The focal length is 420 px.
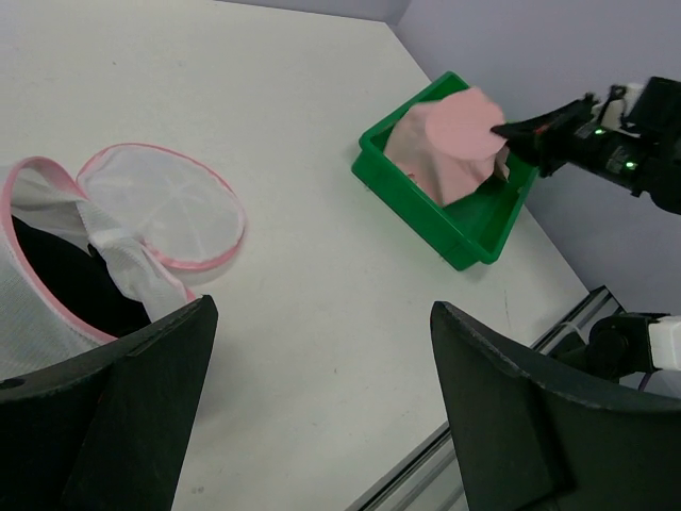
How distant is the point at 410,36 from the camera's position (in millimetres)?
931

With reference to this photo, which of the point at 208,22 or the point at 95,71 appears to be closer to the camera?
the point at 95,71

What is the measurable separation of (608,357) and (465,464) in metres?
0.48

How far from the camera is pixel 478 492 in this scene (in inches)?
3.95

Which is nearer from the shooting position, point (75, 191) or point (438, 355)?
point (438, 355)

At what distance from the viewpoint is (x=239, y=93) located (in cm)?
57.5

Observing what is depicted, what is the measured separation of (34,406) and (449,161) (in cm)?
58.7

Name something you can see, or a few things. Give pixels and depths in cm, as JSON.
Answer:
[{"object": "bag", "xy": [54, 230], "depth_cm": 32.0}, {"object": "bra", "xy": [452, 132], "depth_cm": 59.8}]

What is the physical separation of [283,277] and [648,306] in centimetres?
67.7

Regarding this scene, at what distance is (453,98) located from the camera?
24.53 inches

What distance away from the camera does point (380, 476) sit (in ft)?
1.31

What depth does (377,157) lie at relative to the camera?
55.2 cm

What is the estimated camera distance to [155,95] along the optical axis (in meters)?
0.50

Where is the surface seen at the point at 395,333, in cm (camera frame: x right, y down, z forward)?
(6.7, 8.9, 49.4)

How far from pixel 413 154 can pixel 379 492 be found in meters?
0.44

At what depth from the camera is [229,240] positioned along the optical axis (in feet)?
1.42

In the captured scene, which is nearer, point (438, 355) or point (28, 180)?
point (438, 355)

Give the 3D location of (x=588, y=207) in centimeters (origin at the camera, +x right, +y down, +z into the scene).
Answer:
(46.1, -9.4, 76.1)
